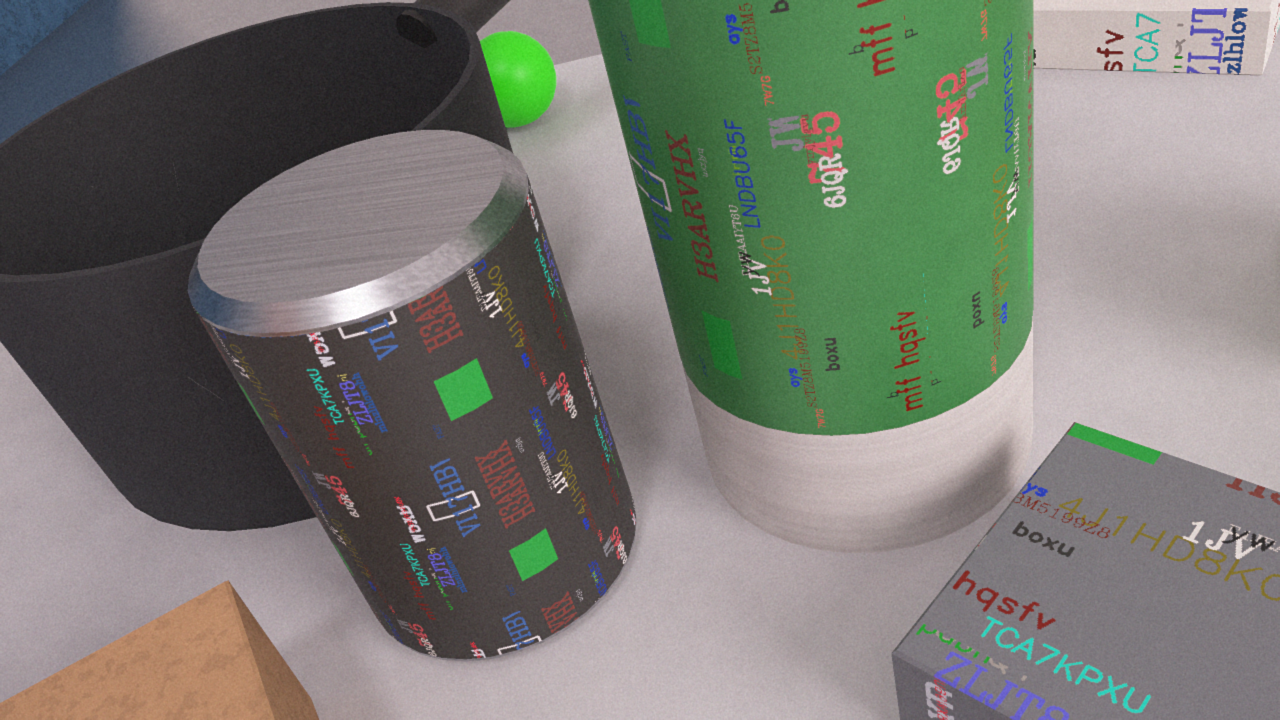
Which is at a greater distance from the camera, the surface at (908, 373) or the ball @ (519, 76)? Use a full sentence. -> Measured from the camera, the farther of the surface at (908, 373) and the ball @ (519, 76) is the ball @ (519, 76).
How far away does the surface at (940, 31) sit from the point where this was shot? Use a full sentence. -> Along the camera's viewing axis, the surface at (940, 31) is 18.7 centimeters out.
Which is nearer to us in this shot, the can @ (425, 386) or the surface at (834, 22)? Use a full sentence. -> From the camera's viewpoint, the closer of the can @ (425, 386) and the surface at (834, 22) is the surface at (834, 22).
